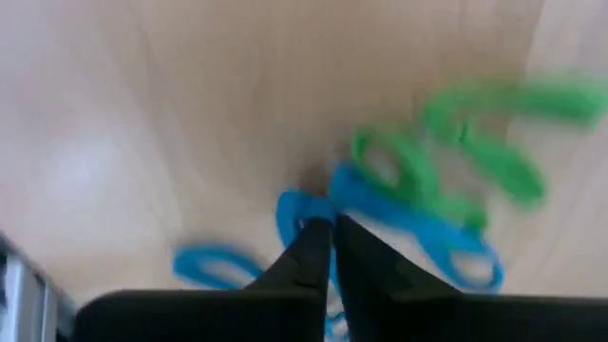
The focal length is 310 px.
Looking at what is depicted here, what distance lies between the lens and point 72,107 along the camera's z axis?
0.282 feet

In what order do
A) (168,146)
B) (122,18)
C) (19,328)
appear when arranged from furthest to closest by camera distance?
(19,328) > (168,146) > (122,18)

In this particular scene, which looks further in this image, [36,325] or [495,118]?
[36,325]

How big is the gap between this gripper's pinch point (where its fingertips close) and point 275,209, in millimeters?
22

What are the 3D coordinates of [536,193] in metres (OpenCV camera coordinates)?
(0.073, 0.006, 0.096)

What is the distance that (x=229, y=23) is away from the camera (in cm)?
7.2

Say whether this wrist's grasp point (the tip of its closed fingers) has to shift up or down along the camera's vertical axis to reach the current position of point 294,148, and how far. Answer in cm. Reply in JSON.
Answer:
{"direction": "up", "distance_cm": 2.6}

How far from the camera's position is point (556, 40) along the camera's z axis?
0.071 metres

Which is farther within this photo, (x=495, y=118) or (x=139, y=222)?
(x=139, y=222)

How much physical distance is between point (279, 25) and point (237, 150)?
1.47 inches

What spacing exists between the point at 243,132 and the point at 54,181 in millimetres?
69

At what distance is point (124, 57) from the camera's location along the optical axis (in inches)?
3.05

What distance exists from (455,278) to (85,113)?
138 millimetres

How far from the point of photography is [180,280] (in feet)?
0.428

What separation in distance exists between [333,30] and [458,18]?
2.8 cm

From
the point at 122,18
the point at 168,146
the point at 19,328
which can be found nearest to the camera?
the point at 122,18

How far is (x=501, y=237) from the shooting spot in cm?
10.8

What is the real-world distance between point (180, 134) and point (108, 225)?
2.09 inches

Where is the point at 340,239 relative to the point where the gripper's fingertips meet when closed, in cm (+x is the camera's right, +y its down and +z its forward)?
(0.0, 0.2, -1.6)

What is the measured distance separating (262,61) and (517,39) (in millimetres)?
60

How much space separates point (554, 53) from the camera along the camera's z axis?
0.073m

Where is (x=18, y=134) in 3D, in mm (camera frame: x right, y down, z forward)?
(-86, -12, 92)

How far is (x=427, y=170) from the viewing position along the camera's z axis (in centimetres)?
9.2

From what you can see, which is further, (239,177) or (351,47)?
(239,177)

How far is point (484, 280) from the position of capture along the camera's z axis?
12.1cm

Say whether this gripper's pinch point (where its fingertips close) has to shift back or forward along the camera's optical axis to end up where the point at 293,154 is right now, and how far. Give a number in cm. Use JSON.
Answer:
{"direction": "back", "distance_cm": 1.7}

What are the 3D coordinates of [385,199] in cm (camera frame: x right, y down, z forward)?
(2.5, 0.8, 9.8)
